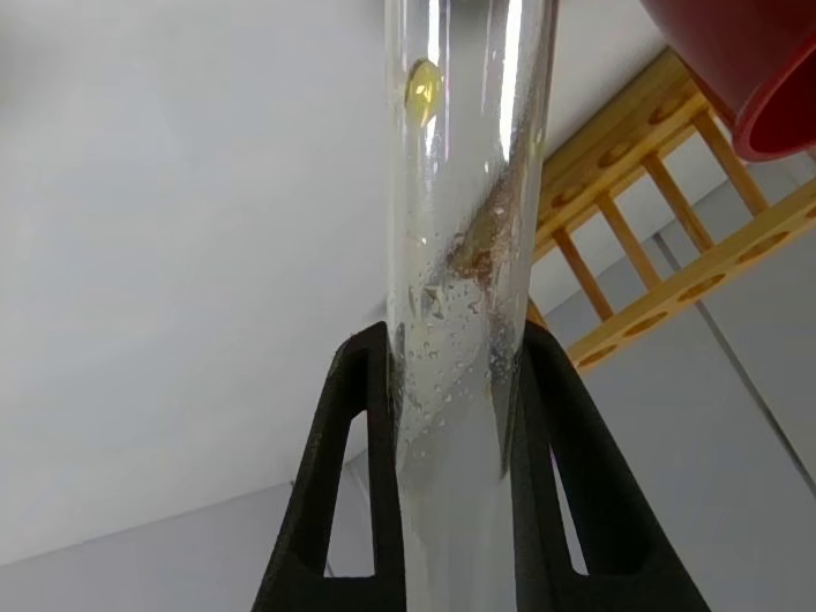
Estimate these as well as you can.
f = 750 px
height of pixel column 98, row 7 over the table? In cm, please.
0.0 centimeters
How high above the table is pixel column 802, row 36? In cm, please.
8.8 centimeters
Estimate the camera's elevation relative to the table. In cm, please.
14.2 centimeters
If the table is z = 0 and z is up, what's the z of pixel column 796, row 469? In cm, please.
19.5 centimeters
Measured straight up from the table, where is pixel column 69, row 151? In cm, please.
0.0 centimeters
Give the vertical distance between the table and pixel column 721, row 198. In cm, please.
1.6 centimeters
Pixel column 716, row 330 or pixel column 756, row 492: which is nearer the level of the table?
pixel column 716, row 330
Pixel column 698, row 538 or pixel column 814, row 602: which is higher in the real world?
pixel column 814, row 602
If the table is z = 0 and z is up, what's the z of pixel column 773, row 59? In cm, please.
8.7 centimeters
